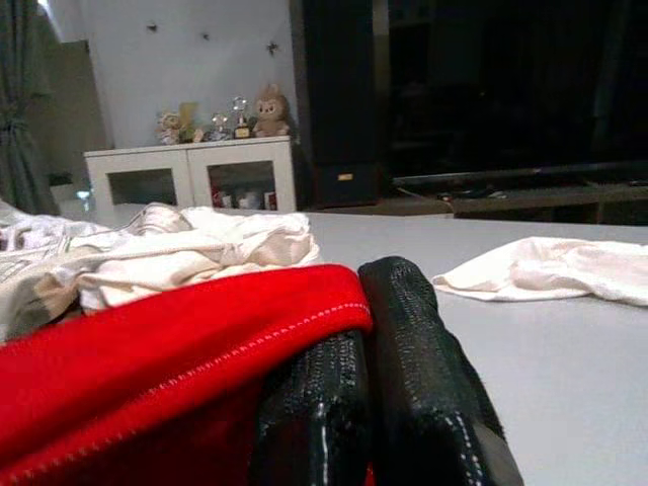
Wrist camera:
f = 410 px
- more distant of the point at [148, 212] / the point at [589, 466]: the point at [148, 212]
- the point at [228, 420] camera distance: 65 millimetres
- the point at [278, 293] z-depth: 74 millimetres
- range to the point at [167, 287]: 358 millimetres
